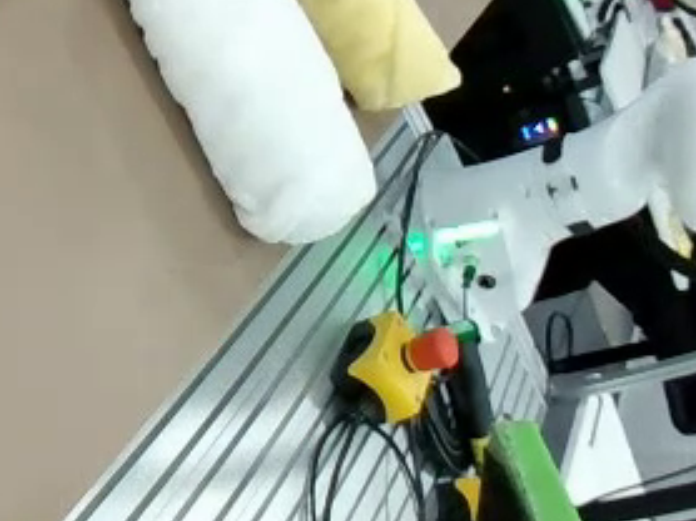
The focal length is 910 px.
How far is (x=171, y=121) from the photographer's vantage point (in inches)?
19.75

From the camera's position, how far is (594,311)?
3.27m

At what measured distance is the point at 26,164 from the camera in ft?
1.32

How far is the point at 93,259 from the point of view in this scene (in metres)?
0.43

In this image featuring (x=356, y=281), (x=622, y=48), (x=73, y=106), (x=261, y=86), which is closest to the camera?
(x=73, y=106)

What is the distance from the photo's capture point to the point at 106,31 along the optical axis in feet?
1.54

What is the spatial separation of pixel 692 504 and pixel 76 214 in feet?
1.79

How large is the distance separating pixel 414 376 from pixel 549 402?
0.54 meters

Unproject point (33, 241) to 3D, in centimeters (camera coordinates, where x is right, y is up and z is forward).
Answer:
(-14.2, 0.8, 39.6)

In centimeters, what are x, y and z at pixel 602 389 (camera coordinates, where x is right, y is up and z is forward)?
(37.4, -18.9, 129.2)

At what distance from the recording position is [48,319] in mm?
392

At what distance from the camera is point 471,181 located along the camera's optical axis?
1.06 metres

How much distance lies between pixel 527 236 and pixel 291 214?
1.920 feet

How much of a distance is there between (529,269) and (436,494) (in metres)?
0.29

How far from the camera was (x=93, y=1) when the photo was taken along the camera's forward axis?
468 millimetres

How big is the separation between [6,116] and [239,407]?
37.1cm

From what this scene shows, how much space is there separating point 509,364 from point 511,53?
3.496 feet

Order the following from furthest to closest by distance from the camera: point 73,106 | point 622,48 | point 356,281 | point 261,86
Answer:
point 622,48 → point 356,281 → point 261,86 → point 73,106

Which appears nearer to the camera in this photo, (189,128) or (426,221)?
(189,128)

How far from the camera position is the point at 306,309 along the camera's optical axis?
829mm

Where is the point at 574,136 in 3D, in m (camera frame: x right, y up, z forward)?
(0.257, 0.136, 1.000)

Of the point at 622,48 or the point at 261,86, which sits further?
the point at 622,48

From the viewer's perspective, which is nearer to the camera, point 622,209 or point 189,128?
point 189,128
